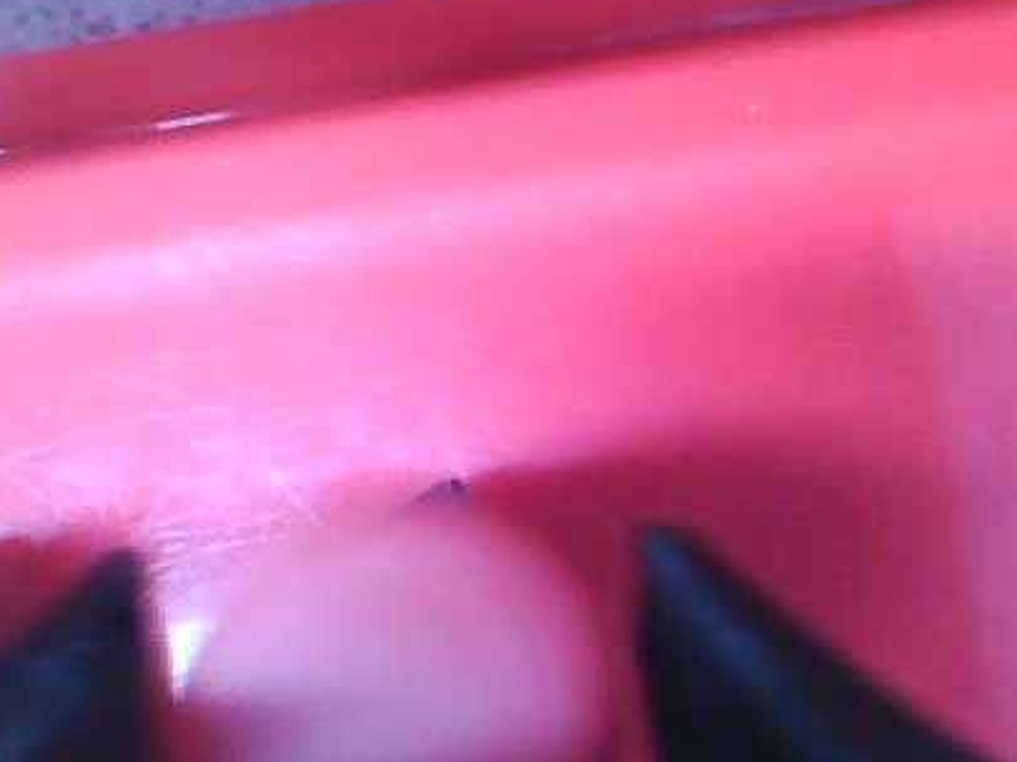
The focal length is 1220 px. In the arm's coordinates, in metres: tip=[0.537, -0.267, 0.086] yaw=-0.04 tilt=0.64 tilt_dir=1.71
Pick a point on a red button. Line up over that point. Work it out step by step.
Red button: pixel (387, 710)
Where the gripper would land: (406, 632)
Gap right in the picture ≈ 0.001 m
Gap up in the picture ≈ -0.005 m
Picture right, in the arm's axes = (cos(yaw), sin(yaw)) = (cos(-0.04), sin(-0.04)) = (0.999, -0.040)
Picture up, in the arm's axes = (-sin(yaw), cos(yaw)) = (0.040, 0.999)
Move = gap right × picture right + gap up × picture up = 0.001 × (0.999, -0.040) + (-0.005) × (0.040, 0.999) = (0.001, -0.005) m
New position = tip + move = (0.537, -0.267) + (0.001, -0.005) = (0.538, -0.272) m
Length of the move = √(0.001² + (-0.005)²) = 0.005 m
Already lined up (within 0.02 m)? 0.005 < 0.02, so yes
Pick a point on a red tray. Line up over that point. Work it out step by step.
Red tray: pixel (592, 279)
Where the gripper would land: (406, 632)
Gap right in the picture ≈ 0.022 m
Gap up in the picture ≈ 0.048 m
Picture right, in the arm's axes = (cos(yaw), sin(yaw)) = (cos(-0.04), sin(-0.04)) = (0.999, -0.040)
Picture up, in the arm's axes = (-sin(yaw), cos(yaw)) = (0.040, 0.999)
Move = gap right × picture right + gap up × picture up = 0.022 × (0.999, -0.040) + 0.048 × (0.040, 0.999) = (0.024, 0.047) m
New position = tip + move = (0.537, -0.267) + (0.024, 0.047) = (0.561, -0.220) m
Length of the move = √(0.024² + 0.047²) = 0.053 m
Already lined up (within 0.02 m)? 0.053 ≥ 0.02, so no
